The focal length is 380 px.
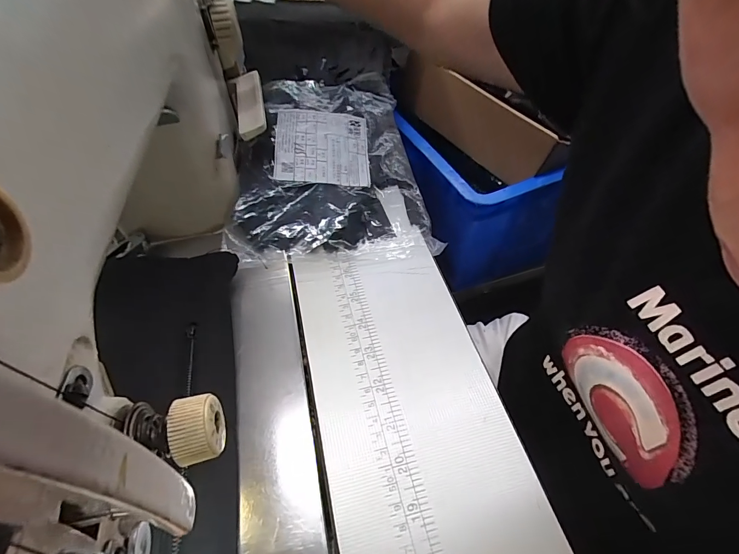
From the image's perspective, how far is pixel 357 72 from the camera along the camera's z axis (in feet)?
1.56

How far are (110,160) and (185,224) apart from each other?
166 mm

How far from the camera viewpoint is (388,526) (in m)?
0.21

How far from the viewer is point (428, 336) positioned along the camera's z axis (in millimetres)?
280

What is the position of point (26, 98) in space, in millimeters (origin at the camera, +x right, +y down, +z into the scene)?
(-315, -164, 349)

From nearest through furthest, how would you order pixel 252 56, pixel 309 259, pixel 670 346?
pixel 670 346, pixel 309 259, pixel 252 56

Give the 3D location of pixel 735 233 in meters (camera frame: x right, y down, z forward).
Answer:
(0.081, -0.010, 0.084)

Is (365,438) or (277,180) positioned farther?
(277,180)

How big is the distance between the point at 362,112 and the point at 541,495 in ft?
1.21

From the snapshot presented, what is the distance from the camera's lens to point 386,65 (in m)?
0.50

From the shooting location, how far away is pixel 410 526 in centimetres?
20.7

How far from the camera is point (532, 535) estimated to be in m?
0.21

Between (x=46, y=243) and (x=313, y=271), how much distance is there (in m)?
0.38

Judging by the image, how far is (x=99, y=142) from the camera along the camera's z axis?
1.291 ft

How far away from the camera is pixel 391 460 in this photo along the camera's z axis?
228 mm

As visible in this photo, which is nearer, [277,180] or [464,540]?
[464,540]

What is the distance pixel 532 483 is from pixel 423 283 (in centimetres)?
15.5

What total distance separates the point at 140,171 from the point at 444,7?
286mm

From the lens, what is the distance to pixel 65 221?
0.46 m

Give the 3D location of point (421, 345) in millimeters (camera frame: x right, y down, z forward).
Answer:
(38, 50, 275)

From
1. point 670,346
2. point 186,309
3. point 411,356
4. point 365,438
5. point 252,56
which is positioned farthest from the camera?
point 252,56

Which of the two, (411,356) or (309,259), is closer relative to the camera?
(411,356)

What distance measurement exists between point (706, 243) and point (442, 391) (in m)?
0.37
